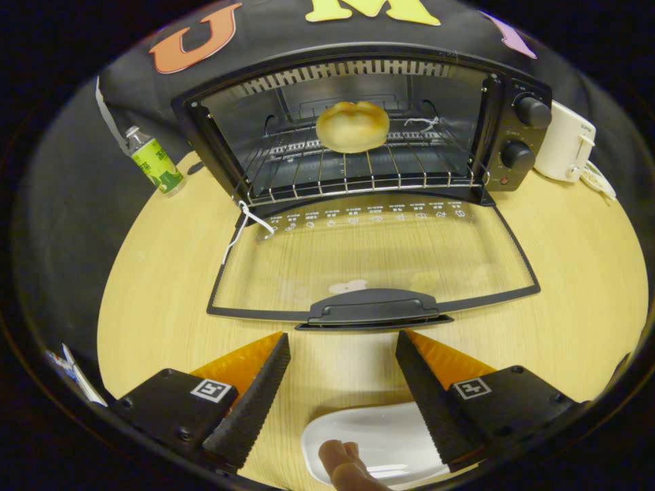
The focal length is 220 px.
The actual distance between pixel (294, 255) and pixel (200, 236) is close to 6.0 in.
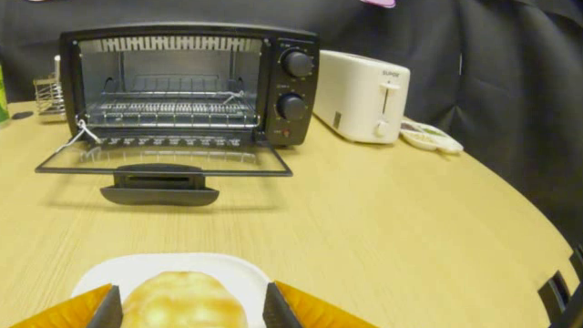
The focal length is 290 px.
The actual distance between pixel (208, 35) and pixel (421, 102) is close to 35.5 in.
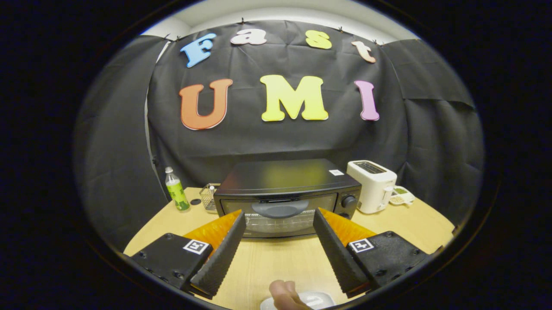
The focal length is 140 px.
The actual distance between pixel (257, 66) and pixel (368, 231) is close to 33.5 in.
